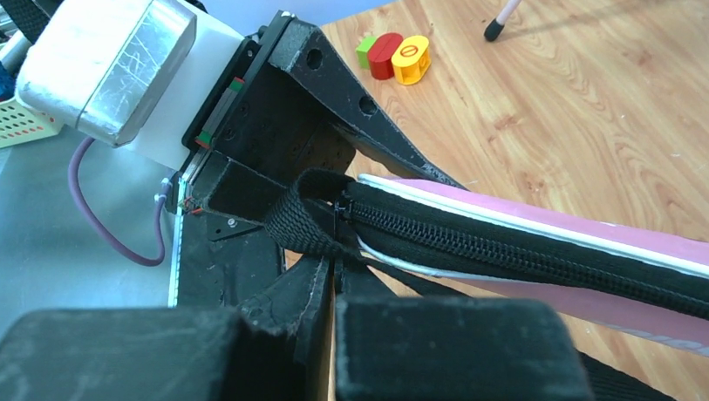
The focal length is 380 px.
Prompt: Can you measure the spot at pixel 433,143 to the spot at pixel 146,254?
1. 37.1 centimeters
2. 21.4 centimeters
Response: 1. 37.1 centimeters

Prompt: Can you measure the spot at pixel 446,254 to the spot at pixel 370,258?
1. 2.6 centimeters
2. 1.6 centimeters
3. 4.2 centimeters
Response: 1. 2.6 centimeters

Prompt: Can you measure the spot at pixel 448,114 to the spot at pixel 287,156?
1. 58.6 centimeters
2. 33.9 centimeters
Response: 2. 33.9 centimeters

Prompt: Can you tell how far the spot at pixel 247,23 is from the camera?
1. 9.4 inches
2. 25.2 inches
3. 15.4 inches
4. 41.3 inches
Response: 2. 25.2 inches

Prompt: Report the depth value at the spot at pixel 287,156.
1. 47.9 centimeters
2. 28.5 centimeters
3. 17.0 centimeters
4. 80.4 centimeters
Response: 3. 17.0 centimeters

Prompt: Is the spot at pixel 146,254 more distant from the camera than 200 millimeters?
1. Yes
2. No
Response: 1. Yes

